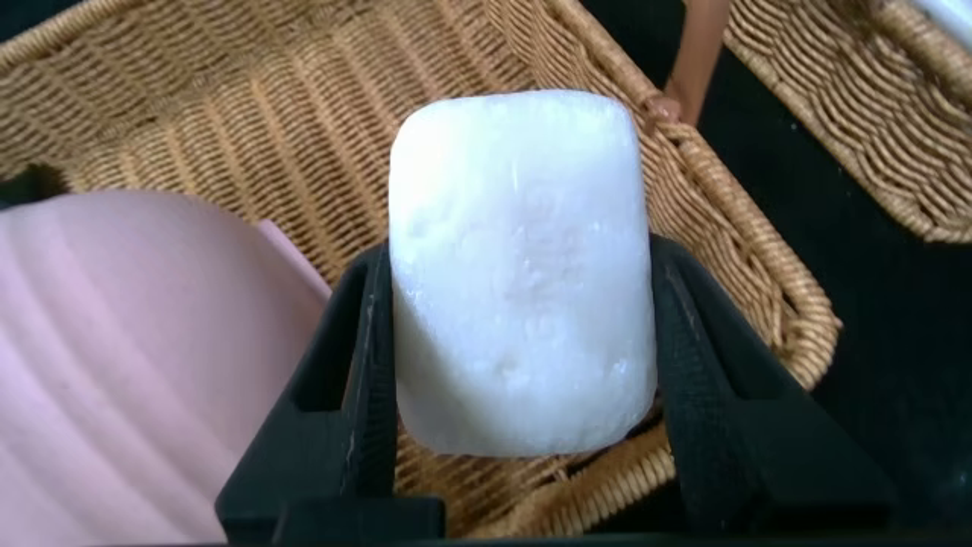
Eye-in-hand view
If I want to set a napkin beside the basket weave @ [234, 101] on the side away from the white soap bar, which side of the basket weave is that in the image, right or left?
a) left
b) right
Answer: a
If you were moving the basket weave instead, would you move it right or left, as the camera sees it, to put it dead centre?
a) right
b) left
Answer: a
